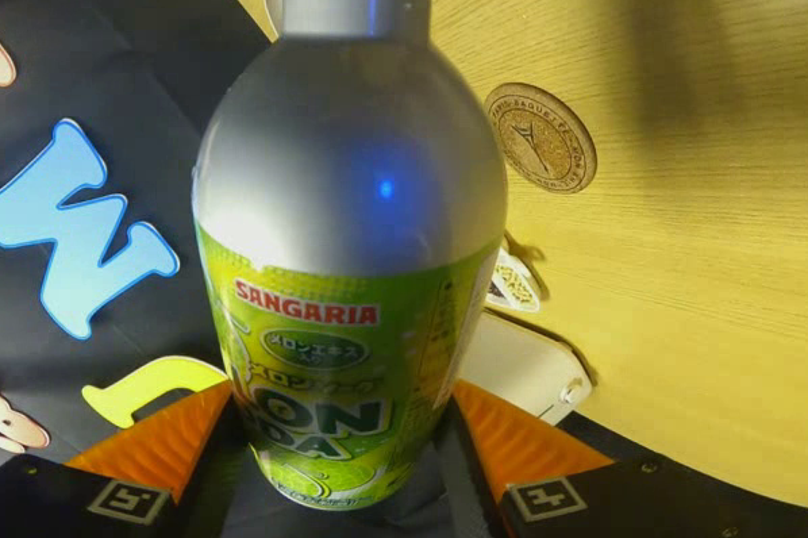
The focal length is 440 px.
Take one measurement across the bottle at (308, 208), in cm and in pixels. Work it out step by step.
True size ≈ 6.0 cm
Edges: (197, 231), (504, 168)
Size in the image = √((504 − 197)² + (231 − 168)²) = 313 px
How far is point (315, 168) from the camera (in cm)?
6.9
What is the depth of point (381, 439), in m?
0.103
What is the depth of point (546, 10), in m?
0.226
